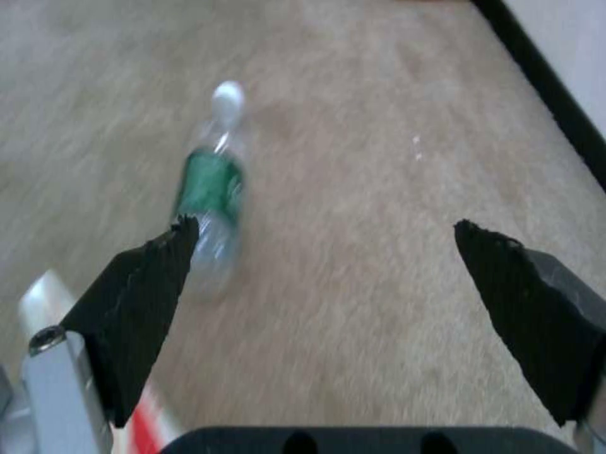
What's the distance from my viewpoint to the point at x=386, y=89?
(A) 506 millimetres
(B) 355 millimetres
(A)
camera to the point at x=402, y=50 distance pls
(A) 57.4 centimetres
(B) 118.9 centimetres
(A)
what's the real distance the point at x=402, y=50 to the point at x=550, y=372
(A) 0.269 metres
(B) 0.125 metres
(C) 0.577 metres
(C)
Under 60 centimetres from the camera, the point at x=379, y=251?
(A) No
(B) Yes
(B)
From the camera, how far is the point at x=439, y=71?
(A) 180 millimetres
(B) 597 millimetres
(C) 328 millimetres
(B)
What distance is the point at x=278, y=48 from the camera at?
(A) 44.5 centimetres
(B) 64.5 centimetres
(A)
